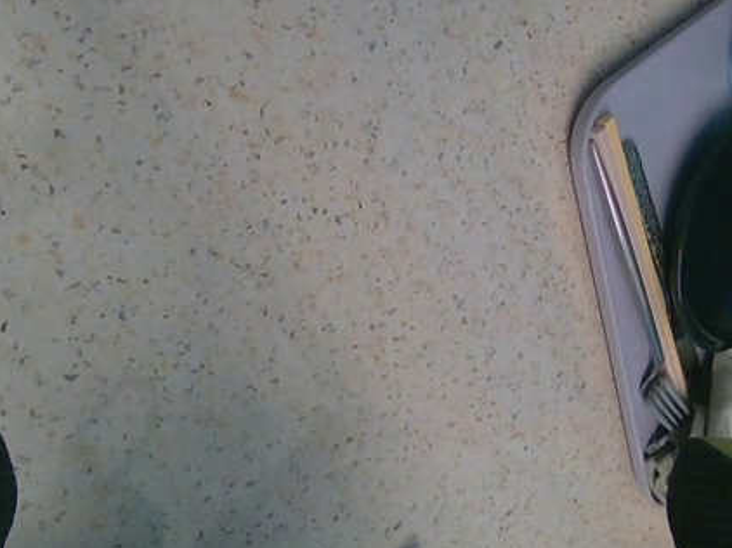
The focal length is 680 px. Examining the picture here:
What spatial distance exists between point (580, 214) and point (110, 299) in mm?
247

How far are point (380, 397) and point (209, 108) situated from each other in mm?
154

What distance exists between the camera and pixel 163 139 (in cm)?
22.1

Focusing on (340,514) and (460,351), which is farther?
(460,351)

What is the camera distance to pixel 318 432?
0.295 metres

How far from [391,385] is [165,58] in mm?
175

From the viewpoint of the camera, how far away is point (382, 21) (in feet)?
0.852

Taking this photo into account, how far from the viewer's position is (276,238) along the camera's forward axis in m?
0.257

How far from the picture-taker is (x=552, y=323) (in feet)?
1.231

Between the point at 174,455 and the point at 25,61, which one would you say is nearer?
the point at 25,61

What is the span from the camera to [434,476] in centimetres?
34.8

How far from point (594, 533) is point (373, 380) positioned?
24.3 cm

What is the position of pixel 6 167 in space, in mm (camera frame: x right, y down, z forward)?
(-108, -32, 194)

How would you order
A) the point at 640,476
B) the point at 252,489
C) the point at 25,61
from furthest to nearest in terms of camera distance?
the point at 640,476
the point at 252,489
the point at 25,61

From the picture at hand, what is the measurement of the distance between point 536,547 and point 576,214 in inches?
8.04

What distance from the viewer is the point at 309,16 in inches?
9.47

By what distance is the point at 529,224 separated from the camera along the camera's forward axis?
0.343 m

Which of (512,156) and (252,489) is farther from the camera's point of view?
(512,156)

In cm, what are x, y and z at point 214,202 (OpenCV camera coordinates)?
(-5.4, -2.6, 23.8)

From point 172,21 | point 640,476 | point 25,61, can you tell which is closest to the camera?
point 25,61

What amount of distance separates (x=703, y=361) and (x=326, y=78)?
0.357 m

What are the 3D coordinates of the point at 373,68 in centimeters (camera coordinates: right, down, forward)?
(0.3, -8.2, 26.3)

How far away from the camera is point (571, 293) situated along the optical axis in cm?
37.9
